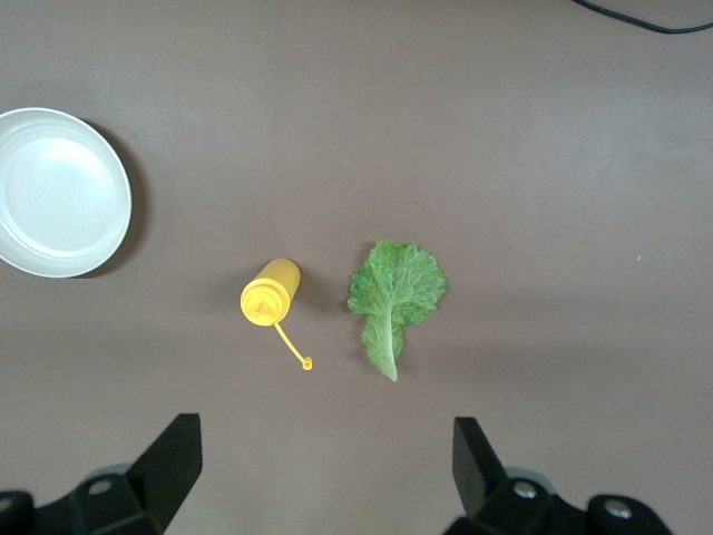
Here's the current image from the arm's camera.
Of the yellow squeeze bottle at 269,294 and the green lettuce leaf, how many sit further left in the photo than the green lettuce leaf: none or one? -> One
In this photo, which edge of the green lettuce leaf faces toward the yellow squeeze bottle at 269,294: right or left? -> Left
